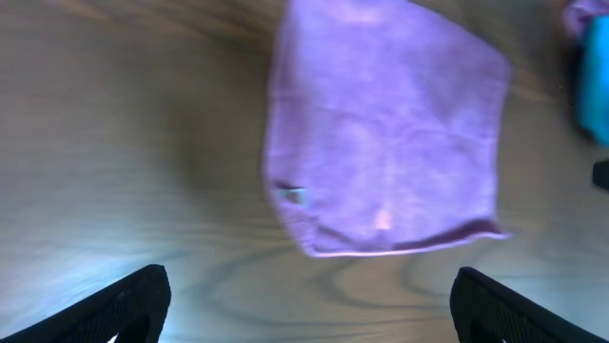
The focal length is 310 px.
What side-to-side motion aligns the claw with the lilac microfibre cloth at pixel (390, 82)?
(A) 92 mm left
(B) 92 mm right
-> B
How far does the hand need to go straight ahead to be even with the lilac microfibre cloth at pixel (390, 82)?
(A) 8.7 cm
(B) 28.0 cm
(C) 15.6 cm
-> B
